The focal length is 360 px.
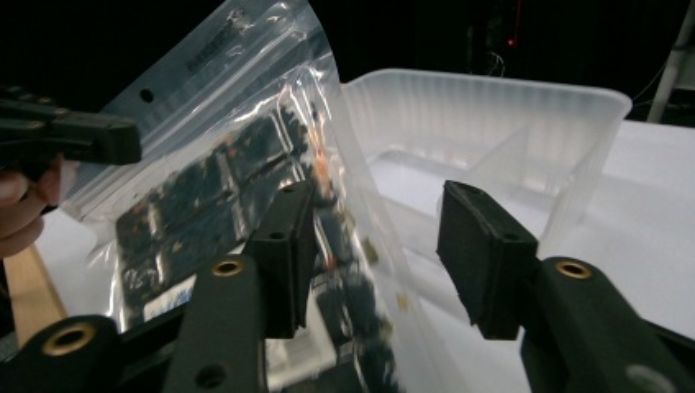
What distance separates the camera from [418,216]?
0.805 ft

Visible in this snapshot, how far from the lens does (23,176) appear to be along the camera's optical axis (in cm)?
21.0

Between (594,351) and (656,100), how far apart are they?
5.657ft

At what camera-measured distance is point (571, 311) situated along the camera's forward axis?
0.056m

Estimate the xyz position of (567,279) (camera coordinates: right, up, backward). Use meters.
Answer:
(0.040, -0.015, -0.065)

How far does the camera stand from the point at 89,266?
1.142 ft

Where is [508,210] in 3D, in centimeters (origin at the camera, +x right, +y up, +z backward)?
(13.7, -1.2, -30.0)

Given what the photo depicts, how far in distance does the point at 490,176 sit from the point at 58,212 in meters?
0.513

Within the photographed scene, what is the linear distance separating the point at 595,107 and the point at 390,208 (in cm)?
16.4

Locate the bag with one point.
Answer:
(204, 189)

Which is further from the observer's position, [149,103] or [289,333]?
[149,103]

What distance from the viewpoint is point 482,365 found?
203 millimetres

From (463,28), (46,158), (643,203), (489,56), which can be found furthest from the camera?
(489,56)

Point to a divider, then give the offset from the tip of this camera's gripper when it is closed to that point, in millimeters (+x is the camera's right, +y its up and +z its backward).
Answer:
(507,151), offset (118, 42, -168)

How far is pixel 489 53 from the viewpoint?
1.807 m

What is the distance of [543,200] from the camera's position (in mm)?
304

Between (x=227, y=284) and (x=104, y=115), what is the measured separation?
190 millimetres

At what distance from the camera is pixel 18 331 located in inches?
12.10

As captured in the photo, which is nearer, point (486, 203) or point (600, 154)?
point (486, 203)
